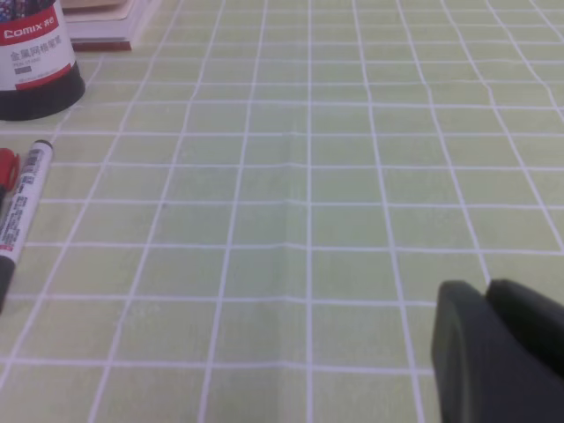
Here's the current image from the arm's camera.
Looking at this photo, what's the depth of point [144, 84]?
46.0 centimetres.
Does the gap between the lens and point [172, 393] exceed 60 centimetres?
No.
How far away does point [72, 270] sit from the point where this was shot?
29.9 centimetres.
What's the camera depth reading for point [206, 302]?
28.1 centimetres.
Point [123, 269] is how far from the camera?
29.9 centimetres.
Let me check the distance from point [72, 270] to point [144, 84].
21.8 centimetres.
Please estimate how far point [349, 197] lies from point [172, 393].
16.8 centimetres.
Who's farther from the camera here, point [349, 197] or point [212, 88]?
Point [212, 88].
